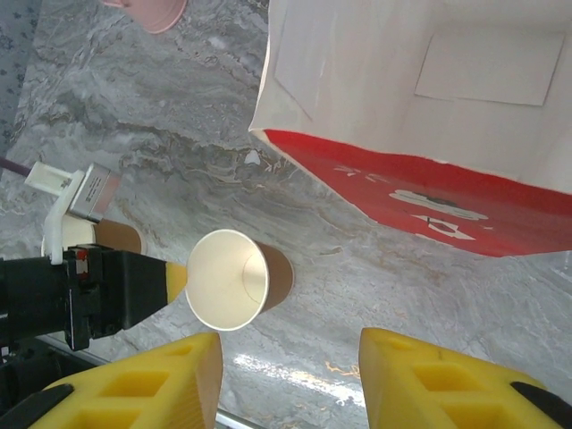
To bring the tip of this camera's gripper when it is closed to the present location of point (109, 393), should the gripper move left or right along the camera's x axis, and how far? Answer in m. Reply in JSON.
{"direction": "left", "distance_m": 0.034}

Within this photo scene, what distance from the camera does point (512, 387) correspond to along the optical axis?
61mm

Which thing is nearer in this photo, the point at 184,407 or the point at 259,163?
the point at 184,407

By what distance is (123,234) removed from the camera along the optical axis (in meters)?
0.44

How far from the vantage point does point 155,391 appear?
7.2cm

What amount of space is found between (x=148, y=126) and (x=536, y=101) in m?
0.46

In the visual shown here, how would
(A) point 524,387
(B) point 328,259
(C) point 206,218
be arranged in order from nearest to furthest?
1. (A) point 524,387
2. (B) point 328,259
3. (C) point 206,218

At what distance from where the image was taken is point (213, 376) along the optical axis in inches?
3.35

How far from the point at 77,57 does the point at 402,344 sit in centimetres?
70.6

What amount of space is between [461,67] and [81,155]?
0.54m

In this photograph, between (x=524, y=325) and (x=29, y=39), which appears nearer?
(x=524, y=325)

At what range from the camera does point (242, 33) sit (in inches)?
17.91

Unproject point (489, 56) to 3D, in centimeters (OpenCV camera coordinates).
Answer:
(19.3, -15.1, 33.1)

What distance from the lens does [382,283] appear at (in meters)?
0.34

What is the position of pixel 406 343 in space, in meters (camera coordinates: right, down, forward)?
(0.028, 0.030, 0.080)

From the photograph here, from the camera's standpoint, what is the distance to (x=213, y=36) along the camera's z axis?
475 millimetres

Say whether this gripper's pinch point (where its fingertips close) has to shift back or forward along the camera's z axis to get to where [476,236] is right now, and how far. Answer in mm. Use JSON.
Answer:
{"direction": "forward", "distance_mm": 105}

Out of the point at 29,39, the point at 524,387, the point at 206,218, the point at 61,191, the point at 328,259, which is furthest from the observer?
the point at 29,39

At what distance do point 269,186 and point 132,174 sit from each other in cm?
22.2

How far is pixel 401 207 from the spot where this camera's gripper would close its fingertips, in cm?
12.0

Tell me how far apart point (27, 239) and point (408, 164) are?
0.67 metres

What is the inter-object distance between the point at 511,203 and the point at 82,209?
0.26 metres

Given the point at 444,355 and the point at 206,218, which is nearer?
the point at 444,355

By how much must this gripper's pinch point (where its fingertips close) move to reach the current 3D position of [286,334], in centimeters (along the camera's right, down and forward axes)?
(-0.2, 9.3, 28.0)

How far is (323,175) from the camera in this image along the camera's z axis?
6.11 inches

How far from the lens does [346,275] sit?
1.170 feet

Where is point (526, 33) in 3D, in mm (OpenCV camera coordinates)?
(223, -169, 321)
